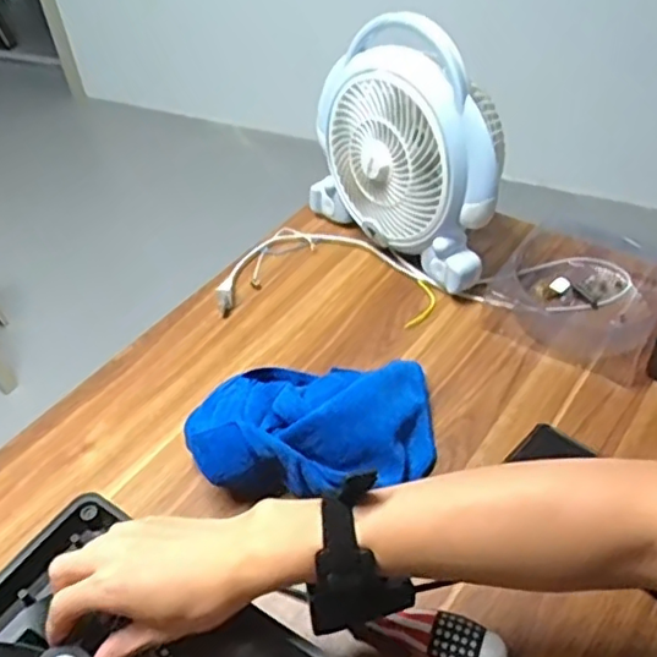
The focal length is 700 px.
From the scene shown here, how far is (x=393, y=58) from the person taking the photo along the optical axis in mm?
724

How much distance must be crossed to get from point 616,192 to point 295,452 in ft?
5.983

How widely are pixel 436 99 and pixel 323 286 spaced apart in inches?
9.50

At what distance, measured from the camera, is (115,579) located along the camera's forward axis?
42.5 centimetres

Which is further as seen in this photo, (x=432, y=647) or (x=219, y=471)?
(x=219, y=471)

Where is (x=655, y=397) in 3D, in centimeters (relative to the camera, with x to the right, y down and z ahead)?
(30.7, 6.5, 65.7)

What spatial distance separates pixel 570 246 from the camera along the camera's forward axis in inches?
32.40

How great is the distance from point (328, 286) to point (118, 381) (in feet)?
0.837

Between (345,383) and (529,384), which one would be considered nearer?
(345,383)

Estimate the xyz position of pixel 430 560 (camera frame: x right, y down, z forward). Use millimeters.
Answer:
(59, 134, 406)

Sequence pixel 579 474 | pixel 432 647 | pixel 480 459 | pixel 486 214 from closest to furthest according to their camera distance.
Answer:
pixel 579 474
pixel 432 647
pixel 480 459
pixel 486 214

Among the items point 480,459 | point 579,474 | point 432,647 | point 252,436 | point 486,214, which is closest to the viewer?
point 579,474

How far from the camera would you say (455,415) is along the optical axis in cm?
65.9

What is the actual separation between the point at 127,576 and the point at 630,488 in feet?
0.968

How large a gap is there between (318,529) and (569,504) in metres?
0.145

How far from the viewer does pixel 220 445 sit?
0.575m

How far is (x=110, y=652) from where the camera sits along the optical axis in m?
0.447

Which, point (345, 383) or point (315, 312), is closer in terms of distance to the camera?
point (345, 383)

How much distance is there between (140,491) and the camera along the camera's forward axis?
0.627 meters

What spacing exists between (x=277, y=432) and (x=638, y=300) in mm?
428

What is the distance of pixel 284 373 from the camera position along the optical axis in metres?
0.671

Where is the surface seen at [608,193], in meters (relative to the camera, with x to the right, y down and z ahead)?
(0.849, -0.407, 2.112)

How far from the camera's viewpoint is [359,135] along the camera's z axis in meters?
0.779
